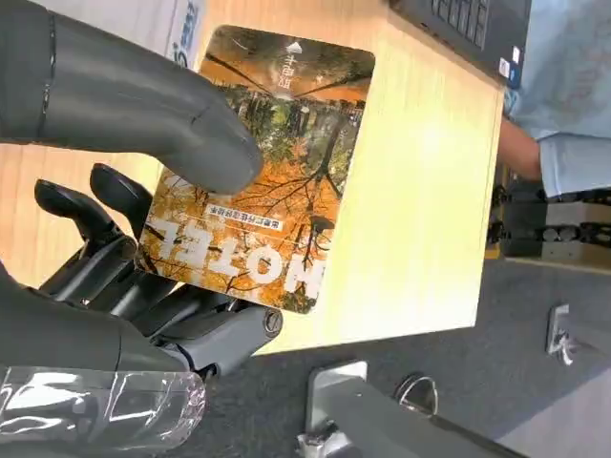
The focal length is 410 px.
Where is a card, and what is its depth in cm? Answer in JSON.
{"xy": [243, 243], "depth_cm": 12.1}
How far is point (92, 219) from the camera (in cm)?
14.7
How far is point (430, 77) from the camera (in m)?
0.406
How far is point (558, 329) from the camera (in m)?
2.846
